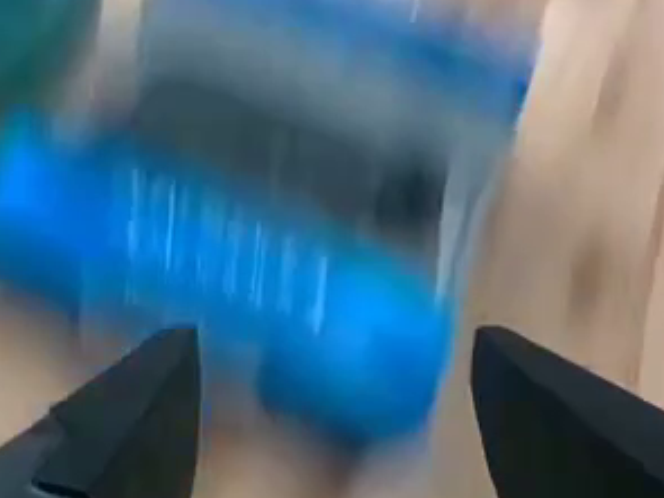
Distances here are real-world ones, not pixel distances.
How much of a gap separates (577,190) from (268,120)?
17.8cm

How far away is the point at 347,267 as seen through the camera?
26.5cm

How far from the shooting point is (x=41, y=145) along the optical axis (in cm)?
27.3

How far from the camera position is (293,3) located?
32.7 centimetres

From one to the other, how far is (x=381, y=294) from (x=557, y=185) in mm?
170

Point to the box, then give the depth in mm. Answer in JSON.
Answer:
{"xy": [262, 253], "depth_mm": 260}

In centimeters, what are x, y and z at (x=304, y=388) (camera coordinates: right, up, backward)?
(-1.0, -4.7, -24.8)

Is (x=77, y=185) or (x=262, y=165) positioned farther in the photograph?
(x=262, y=165)

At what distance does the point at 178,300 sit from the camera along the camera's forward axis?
245 mm

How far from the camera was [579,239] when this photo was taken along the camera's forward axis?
37.5 cm

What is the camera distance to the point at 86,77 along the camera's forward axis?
0.36 meters

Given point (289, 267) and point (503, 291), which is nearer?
point (289, 267)

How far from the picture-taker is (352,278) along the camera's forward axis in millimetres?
262

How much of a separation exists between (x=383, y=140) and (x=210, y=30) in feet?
0.29

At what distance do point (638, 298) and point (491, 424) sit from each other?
0.963ft

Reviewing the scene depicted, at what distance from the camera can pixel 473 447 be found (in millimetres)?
308

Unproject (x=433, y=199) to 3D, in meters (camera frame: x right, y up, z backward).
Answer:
(0.041, 0.020, -0.302)

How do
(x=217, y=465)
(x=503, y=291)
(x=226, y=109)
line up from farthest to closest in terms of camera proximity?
(x=503, y=291), (x=226, y=109), (x=217, y=465)
